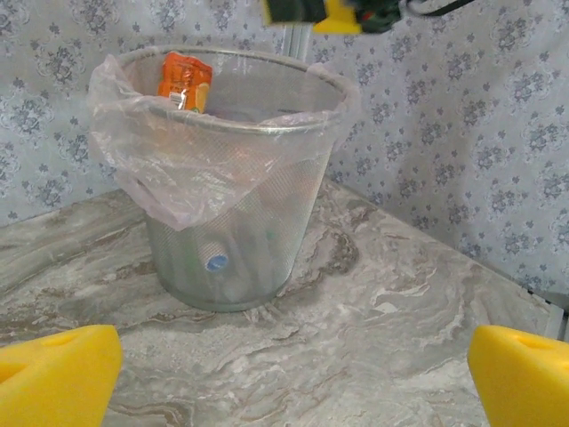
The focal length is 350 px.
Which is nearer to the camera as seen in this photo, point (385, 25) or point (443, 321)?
point (385, 25)

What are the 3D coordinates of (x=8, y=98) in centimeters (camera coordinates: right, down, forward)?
(-37.4, -15.4, 46.0)

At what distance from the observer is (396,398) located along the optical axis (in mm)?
411

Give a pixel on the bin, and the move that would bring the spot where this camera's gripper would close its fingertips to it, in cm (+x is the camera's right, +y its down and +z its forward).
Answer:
(231, 178), offset (-5.4, -6.8, 23.0)

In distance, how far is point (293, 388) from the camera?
40.3 centimetres

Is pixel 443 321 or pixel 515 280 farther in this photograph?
pixel 515 280

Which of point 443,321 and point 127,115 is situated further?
point 443,321

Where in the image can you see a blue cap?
(216, 262)

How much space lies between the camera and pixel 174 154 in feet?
0.990

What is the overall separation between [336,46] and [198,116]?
1.879ft

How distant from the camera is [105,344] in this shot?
0.088 meters

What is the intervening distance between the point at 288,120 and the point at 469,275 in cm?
48.2

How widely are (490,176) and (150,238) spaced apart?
23.51 inches

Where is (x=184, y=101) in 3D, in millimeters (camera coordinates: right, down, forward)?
(-127, -136, 422)

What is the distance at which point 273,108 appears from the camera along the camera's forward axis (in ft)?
1.676

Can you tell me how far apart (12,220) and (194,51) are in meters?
0.386

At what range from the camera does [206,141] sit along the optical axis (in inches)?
11.59

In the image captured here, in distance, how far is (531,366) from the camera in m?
0.069

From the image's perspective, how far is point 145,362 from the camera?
399mm
